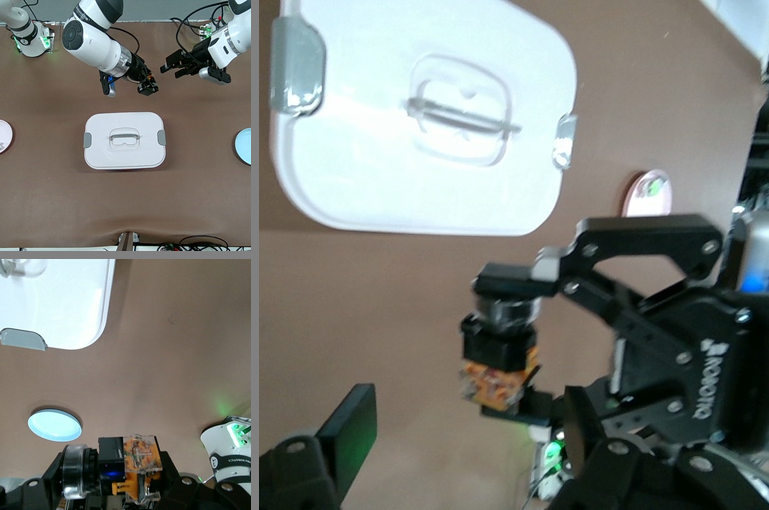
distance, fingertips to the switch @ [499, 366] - 1.7 in
